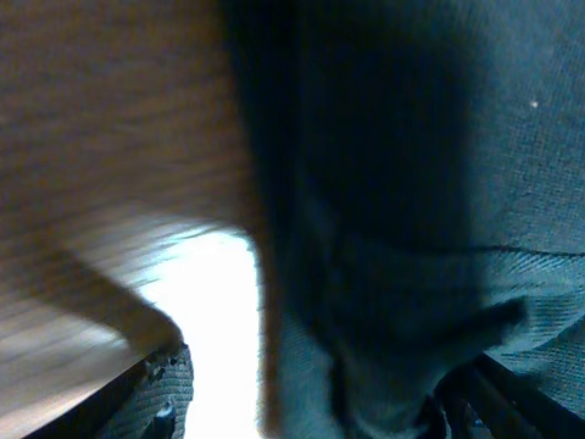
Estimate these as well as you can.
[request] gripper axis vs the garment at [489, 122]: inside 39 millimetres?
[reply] no
